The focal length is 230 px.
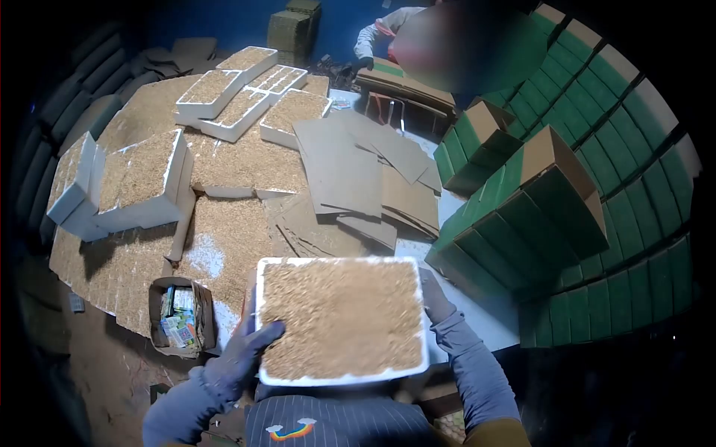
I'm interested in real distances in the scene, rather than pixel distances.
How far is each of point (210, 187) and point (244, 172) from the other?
0.403ft

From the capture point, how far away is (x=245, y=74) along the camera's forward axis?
656mm

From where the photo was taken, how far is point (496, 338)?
68.4cm

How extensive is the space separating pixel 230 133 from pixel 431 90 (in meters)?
0.82

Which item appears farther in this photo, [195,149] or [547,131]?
[195,149]

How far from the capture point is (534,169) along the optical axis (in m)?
0.32

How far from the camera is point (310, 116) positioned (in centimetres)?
69.0

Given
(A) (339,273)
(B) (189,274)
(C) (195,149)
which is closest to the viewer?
(A) (339,273)

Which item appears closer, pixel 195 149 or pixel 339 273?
pixel 339 273

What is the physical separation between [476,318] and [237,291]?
789 mm

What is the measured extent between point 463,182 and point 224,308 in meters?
0.95

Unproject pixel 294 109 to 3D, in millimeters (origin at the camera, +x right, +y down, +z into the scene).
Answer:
(-225, -412, 682)

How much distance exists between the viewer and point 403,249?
74.0 cm

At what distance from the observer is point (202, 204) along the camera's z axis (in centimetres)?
62.5

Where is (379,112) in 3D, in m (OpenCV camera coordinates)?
(0.081, -0.496, 0.867)

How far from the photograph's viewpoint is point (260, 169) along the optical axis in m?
0.64

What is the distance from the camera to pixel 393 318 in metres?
0.30

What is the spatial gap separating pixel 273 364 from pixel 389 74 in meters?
1.06

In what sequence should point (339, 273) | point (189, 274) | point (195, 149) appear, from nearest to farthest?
1. point (339, 273)
2. point (189, 274)
3. point (195, 149)

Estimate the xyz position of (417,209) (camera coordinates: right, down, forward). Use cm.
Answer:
(18.7, -6.8, 73.3)

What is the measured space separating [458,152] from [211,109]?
933 millimetres

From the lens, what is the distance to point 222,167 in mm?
611
